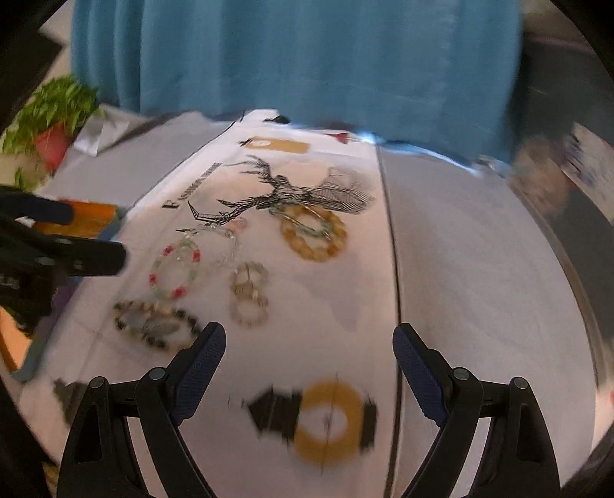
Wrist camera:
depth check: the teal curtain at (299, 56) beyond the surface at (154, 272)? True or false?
True
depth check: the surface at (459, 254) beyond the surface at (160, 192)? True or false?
False
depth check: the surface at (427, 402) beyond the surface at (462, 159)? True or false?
False
